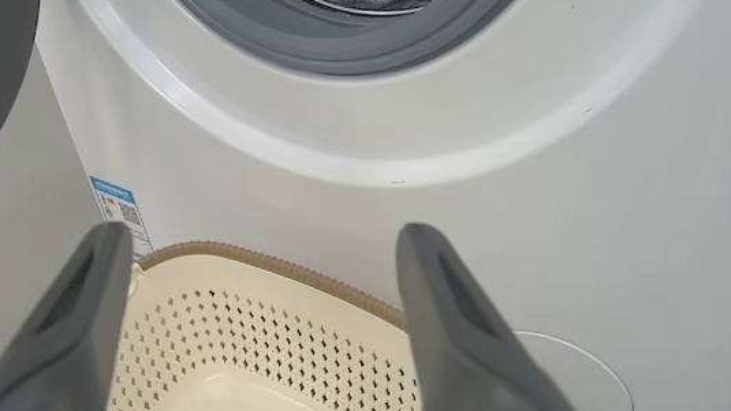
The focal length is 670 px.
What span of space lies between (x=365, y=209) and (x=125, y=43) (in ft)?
0.769

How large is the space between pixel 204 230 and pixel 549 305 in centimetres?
30.3

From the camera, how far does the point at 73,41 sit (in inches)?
20.95

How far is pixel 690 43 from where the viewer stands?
32.3 cm

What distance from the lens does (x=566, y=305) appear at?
1.509 ft

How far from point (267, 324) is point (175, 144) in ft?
0.565

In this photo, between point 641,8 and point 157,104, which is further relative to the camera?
point 157,104

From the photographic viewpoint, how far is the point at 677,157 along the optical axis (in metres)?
0.363

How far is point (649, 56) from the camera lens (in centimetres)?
33.8

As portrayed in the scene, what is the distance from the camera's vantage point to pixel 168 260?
55.7 centimetres

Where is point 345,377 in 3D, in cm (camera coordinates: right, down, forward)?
(-1.8, 13.6, 55.8)

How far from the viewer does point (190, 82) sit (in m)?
0.519

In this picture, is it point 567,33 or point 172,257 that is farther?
point 172,257

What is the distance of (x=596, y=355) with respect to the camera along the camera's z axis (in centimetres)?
47.6

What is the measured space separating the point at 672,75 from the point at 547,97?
0.067 meters

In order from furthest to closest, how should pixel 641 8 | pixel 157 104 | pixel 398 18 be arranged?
pixel 157 104 > pixel 398 18 > pixel 641 8

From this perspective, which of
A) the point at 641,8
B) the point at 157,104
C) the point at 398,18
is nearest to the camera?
the point at 641,8

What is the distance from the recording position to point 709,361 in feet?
1.432

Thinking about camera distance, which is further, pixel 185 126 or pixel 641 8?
pixel 185 126

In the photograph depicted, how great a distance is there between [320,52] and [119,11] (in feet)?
0.610

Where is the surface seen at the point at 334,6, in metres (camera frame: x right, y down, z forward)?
(-0.023, -0.151, 0.500)

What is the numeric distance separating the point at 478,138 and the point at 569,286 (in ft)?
0.353

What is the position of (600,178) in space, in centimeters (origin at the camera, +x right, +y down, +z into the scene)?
(12.4, -1.6, 38.9)
